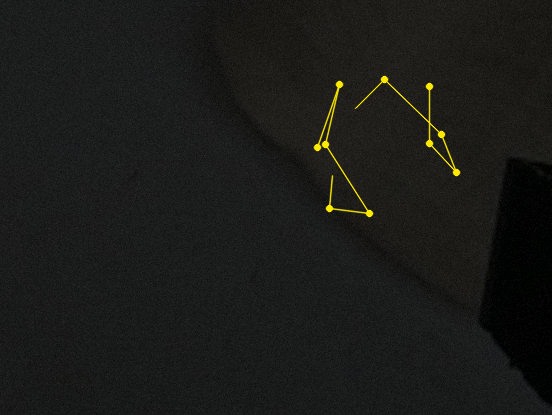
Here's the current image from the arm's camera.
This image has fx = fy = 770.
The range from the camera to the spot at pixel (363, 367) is 19 centimetres.
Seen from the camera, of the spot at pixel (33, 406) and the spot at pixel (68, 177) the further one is the spot at pixel (68, 177).
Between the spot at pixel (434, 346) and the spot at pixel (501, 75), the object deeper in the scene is the spot at pixel (501, 75).
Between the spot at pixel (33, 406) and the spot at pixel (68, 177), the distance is 6 centimetres.
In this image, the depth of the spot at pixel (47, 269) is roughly 18 centimetres.
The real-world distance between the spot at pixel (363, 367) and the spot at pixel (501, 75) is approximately 9 centimetres.
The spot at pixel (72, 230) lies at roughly 19 centimetres from the camera.
